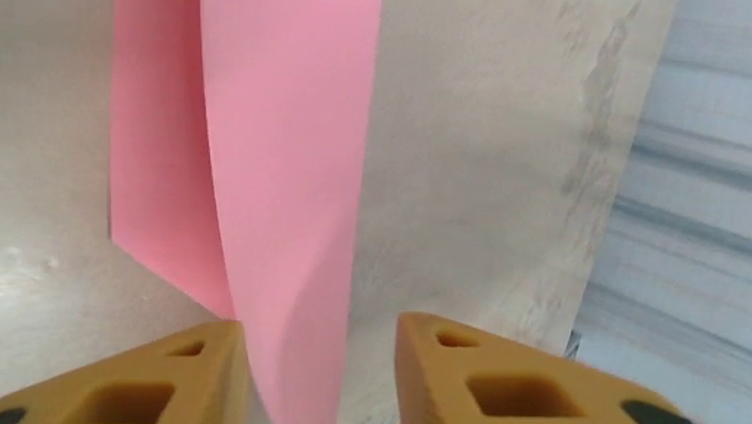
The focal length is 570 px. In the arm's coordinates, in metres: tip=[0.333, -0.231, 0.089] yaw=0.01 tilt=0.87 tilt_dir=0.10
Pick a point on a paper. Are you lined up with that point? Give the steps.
Paper: at (288, 76)
Going straight down, the gripper lands at: (86, 197)
Error right in the picture ≈ 0.069 m
Error up in the picture ≈ 0.015 m
Picture right, in the arm's axes = (cos(yaw), sin(yaw)) = (cos(0.01), sin(0.01)) = (1.000, 0.010)
Picture up, in the arm's axes = (-sin(yaw), cos(yaw)) = (-0.010, 1.000)
Move = error right * picture right + error up * picture up = 0.069 * (1.000, 0.010) + 0.015 * (-0.010, 1.000) = (0.069, 0.016) m
Goal = tip + move = (0.333, -0.231) + (0.069, 0.016) = (0.402, -0.215) m
Length of the move = sqrt(0.069^2 + 0.016^2) = 0.071 m
Lined up (within 0.02 m)? 0.071 >= 0.02, so no
